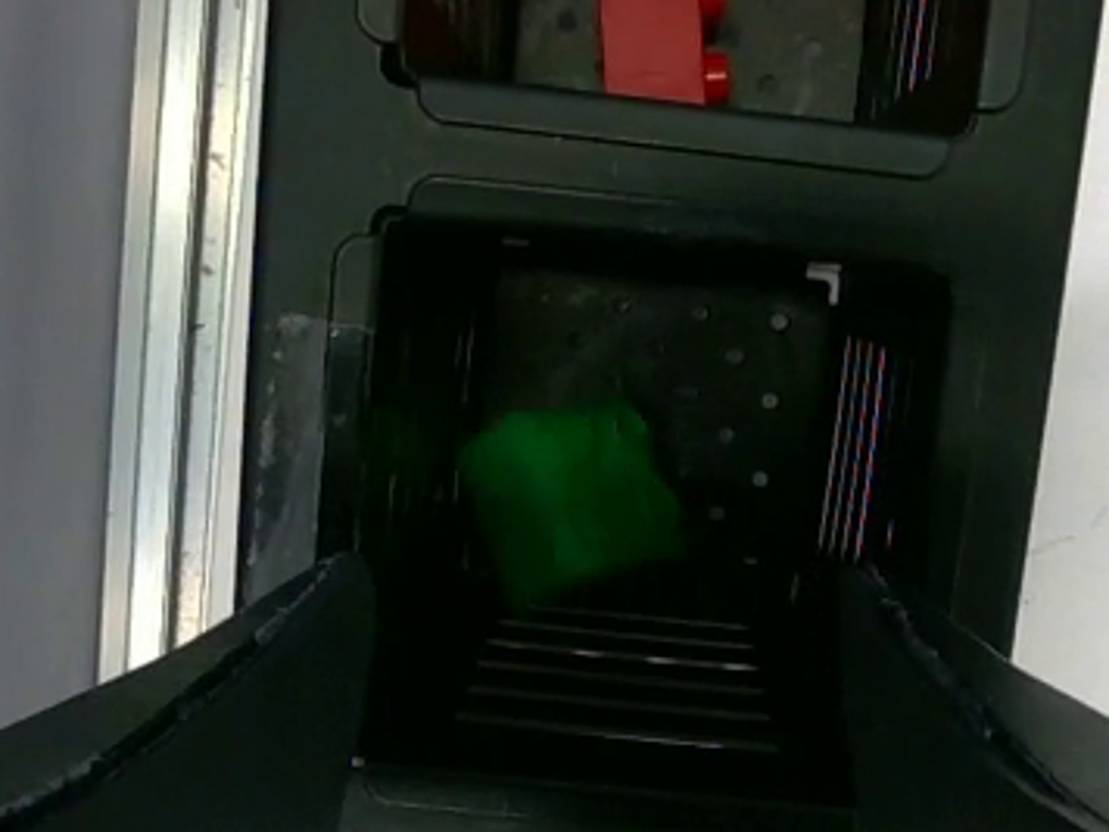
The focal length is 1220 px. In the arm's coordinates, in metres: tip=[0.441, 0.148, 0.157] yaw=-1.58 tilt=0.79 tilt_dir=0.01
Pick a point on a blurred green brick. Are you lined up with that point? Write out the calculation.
Blurred green brick: pixel (568, 497)
Going straight down, the gripper lands at: (632, 477)
Error right in the picture ~ -0.013 m
Error up in the picture ~ -0.004 m
Picture right, in the arm's axes = (cos(yaw), sin(yaw)) = (cos(-1.58), sin(-1.58)) = (-0.009, -1.000)
Picture up, in the arm's axes = (-sin(yaw), cos(yaw)) = (1.000, -0.009)
Move = error right * picture right + error up * picture up = -0.013 * (-0.009, -1.000) + (-0.004) * (1.000, -0.009) = (-0.004, 0.013) m
Target = tip + move = (0.441, 0.148) + (-0.004, 0.013) = (0.437, 0.161) m
Length of the move = sqrt((-0.004)**2 + 0.013**2) = 0.014 m
Lined up (within 0.02 m)? 0.014 < 0.02, so yes
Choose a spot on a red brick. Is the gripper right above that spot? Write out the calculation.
Red brick: pixel (655, 20)
Going straight down, the gripper lands at: (632, 477)
Error right in the picture ~ 0.004 m
Error up in the picture ~ 0.087 m
Picture right, in the arm's axes = (cos(yaw), sin(yaw)) = (cos(-1.58), sin(-1.58)) = (-0.009, -1.000)
Picture up, in the arm's axes = (-sin(yaw), cos(yaw)) = (1.000, -0.009)
Move = error right * picture right + error up * picture up = 0.004 * (-0.009, -1.000) + 0.087 * (1.000, -0.009) = (0.087, -0.005) m
Target = tip + move = (0.441, 0.148) + (0.087, -0.005) = (0.528, 0.143) m
Length of the move = sqrt(0.087**2 + (-0.005)**2) = 0.087 m
Lined up (within 0.02 m)? 0.087 >= 0.02, so no
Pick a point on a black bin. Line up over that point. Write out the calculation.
Black bin: pixel (1045, 247)
Going straight down, the gripper lands at: (632, 477)
Error right in the picture ~ 0.057 m
Error up in the picture ~ 0.043 m
Picture right, in the arm's axes = (cos(yaw), sin(yaw)) = (cos(-1.58), sin(-1.58)) = (-0.009, -1.000)
Picture up, in the arm's axes = (-sin(yaw), cos(yaw)) = (1.000, -0.009)
Move = error right * picture right + error up * picture up = 0.057 * (-0.009, -1.000) + 0.043 * (1.000, -0.009) = (0.042, -0.057) m
Target = tip + move = (0.441, 0.148) + (0.042, -0.057) = (0.483, 0.091) m
Length of the move = sqrt(0.042**2 + (-0.057)**2) = 0.071 m
Already lined up (within 0.02 m)? 0.071 >= 0.02, so no
